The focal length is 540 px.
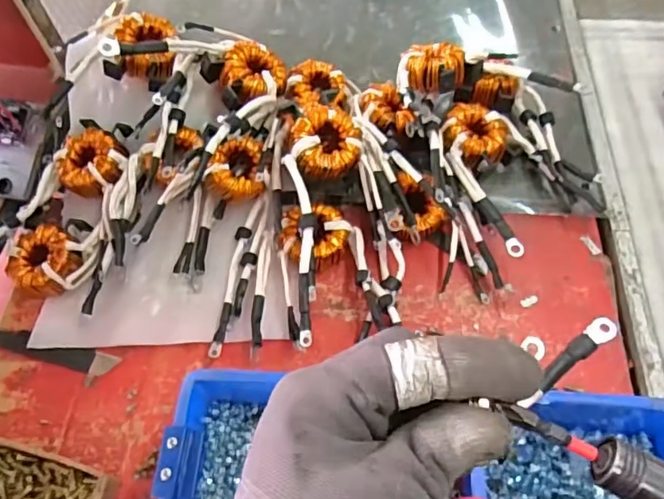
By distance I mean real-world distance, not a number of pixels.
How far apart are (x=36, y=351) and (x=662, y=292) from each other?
702mm

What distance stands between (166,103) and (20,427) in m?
0.389

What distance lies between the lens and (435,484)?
172 millimetres

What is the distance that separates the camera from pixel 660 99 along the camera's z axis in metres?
0.737

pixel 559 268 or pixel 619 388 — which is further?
pixel 559 268

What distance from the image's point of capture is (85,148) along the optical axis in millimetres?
651

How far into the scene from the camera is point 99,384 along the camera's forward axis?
583mm

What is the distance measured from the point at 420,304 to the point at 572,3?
1.937ft

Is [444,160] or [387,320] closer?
[387,320]

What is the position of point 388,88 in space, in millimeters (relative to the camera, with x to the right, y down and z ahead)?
(73, -206, 687)

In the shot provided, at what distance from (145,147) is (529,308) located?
48.2 cm

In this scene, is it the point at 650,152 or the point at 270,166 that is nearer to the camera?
the point at 270,166

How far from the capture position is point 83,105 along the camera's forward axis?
2.247 ft

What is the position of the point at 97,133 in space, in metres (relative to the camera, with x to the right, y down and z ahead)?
(-0.285, -0.141, 0.652)

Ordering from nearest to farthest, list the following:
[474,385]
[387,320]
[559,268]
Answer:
1. [474,385]
2. [387,320]
3. [559,268]

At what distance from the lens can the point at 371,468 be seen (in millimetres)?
166

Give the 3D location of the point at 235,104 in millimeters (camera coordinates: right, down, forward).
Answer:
(-112, -168, 620)

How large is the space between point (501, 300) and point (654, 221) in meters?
0.217

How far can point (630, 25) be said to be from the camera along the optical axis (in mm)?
841

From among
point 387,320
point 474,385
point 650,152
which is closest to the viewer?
point 474,385

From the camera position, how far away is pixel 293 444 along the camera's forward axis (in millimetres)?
169

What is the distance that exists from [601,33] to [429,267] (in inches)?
19.69

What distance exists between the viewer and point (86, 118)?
2.242 feet
